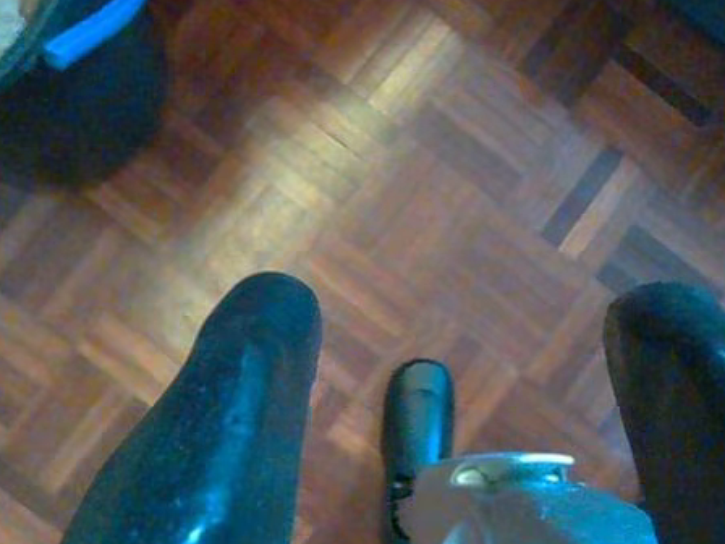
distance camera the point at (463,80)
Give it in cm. The depth is 68.6 cm.
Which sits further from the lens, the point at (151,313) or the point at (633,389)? The point at (151,313) lies farther out.
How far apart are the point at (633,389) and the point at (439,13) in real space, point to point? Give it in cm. About 66.7 cm apart.
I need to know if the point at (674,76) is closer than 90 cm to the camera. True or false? true
